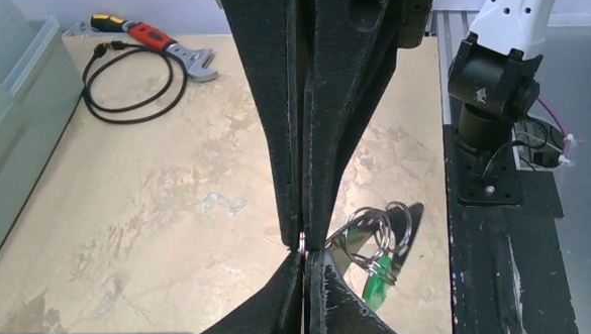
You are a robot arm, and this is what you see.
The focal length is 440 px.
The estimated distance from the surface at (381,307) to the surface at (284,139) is 0.34 m.
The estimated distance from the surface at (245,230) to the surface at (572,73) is 0.50 m.
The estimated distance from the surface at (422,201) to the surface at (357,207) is 0.08 m.
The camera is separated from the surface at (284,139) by 0.12 m.
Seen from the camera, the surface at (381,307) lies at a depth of 0.42 m.
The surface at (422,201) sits 0.49 m from the camera.
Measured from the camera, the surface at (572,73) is 0.59 m away.
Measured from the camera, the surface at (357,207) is 0.50 m away.
